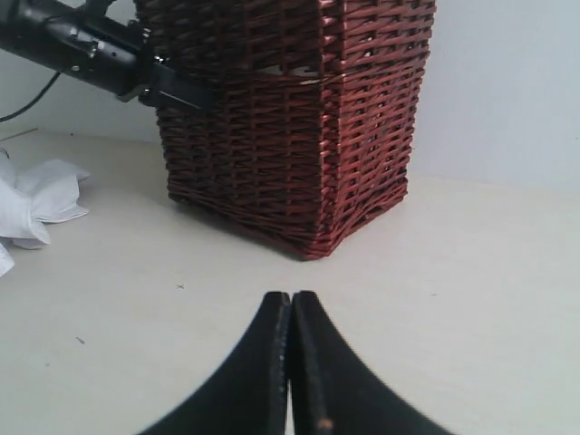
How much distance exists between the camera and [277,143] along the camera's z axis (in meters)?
0.460

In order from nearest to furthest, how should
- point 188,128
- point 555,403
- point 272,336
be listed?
point 272,336 → point 555,403 → point 188,128

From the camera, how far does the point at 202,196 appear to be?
0.566 meters

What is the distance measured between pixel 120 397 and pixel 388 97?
0.379 metres

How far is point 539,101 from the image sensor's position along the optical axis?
57.6 centimetres

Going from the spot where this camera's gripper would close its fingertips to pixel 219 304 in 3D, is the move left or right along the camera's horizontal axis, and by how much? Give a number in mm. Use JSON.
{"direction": "left", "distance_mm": 67}

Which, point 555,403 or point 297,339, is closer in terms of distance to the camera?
point 297,339

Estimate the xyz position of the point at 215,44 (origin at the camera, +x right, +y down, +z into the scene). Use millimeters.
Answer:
(-73, -155, 447)

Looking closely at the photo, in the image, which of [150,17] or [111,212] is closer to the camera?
[150,17]

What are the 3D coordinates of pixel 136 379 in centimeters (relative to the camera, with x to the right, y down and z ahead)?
(-12.2, 14.4, 36.1)

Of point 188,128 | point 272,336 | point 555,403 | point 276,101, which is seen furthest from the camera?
point 188,128

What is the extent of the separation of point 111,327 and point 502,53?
21.62 inches

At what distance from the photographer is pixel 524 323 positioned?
407 millimetres

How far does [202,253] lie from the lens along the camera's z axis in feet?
1.706

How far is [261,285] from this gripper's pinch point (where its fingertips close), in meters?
0.350

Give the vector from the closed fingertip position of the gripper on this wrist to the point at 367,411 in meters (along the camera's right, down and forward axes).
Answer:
(0.012, -0.001, -0.054)

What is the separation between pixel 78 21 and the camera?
0.378 metres

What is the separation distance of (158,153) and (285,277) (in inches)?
17.70

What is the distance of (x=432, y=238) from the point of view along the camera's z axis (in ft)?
1.757

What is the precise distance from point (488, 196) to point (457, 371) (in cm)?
33.5

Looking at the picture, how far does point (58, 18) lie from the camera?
1.209 feet

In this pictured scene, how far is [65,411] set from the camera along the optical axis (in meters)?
0.335

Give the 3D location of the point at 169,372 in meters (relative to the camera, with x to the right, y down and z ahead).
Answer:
(-0.097, 0.141, 0.366)

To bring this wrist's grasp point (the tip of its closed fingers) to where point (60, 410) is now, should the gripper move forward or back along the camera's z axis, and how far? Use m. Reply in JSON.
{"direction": "forward", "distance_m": 0.217}

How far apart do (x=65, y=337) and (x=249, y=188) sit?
23.1cm

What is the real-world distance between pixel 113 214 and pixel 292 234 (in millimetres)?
268
